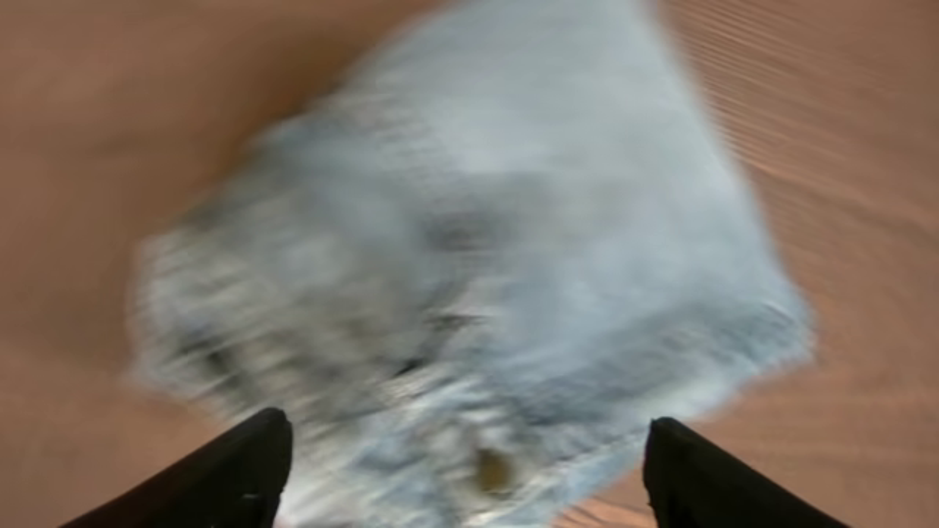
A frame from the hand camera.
the denim distance along gripper axis (m) ... 0.156
